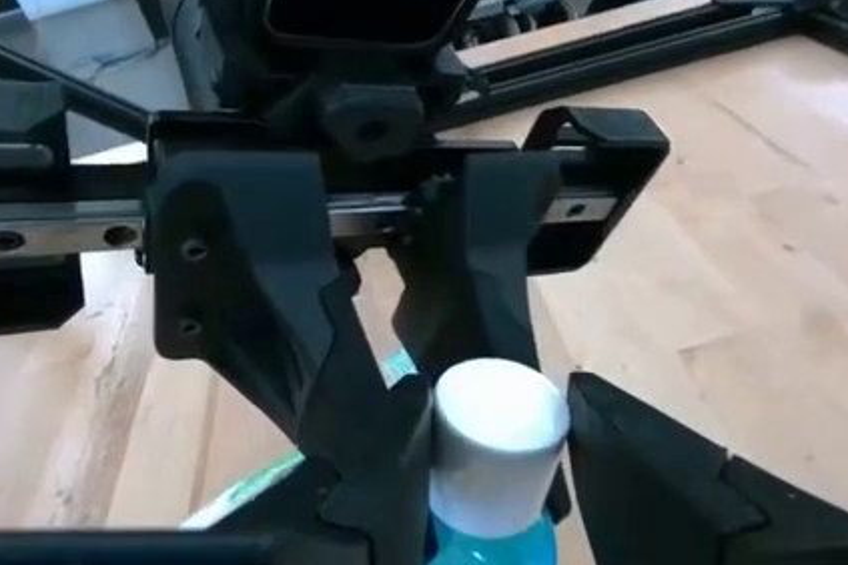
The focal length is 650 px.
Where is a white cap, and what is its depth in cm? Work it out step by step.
Position in the image: (500, 403)
Opposite edges: (495, 538), (504, 362)
Apparent size = sqrt((504 - 495)^2 + (538 - 362)^2) = 176 px
Physical size: about 2.8 cm
Depth = focal length * physical size / apparent size = 650 * 2.8 / 176 = 10.3 cm
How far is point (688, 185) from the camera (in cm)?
40.9
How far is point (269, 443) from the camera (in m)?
0.31
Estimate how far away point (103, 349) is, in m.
0.41
